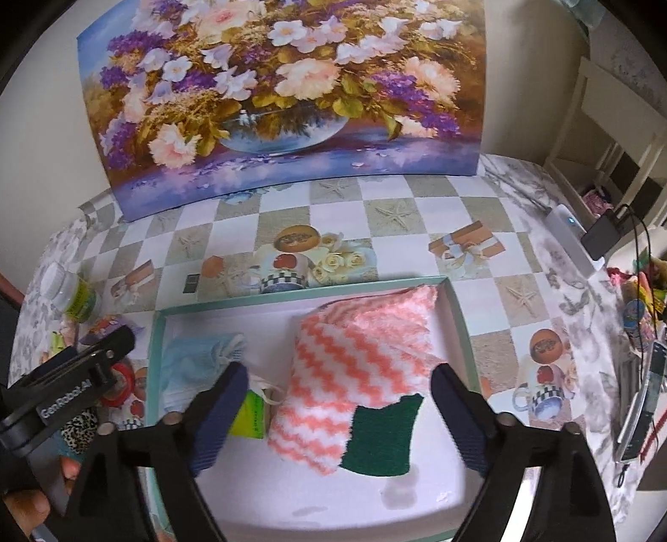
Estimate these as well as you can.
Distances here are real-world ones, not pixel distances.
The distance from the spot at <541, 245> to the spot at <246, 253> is 0.383 meters.
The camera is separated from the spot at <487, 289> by 0.246 meters.
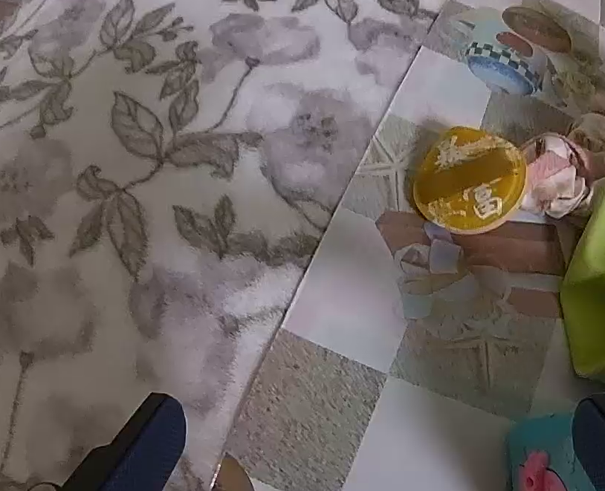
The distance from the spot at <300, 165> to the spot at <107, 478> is 0.168 meters.
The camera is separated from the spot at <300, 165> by 0.216 meters.
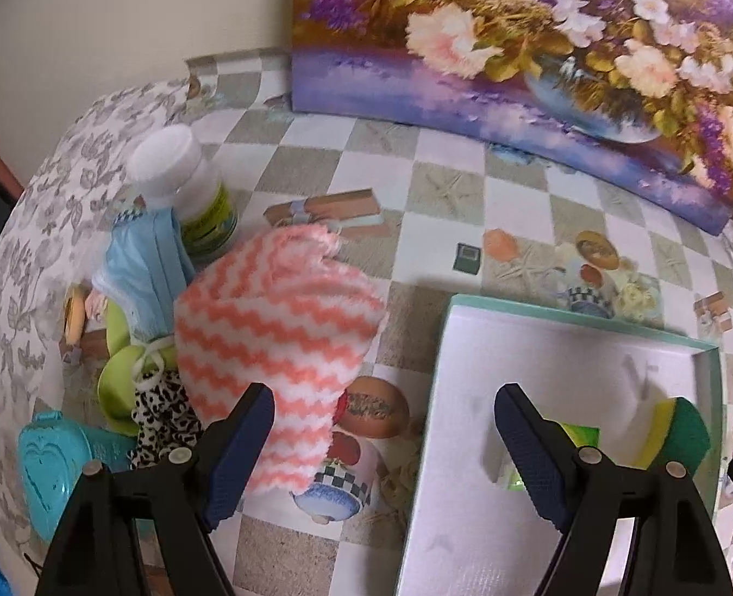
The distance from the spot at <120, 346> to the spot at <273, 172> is 0.197 meters.
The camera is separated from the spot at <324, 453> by 0.180 meters.
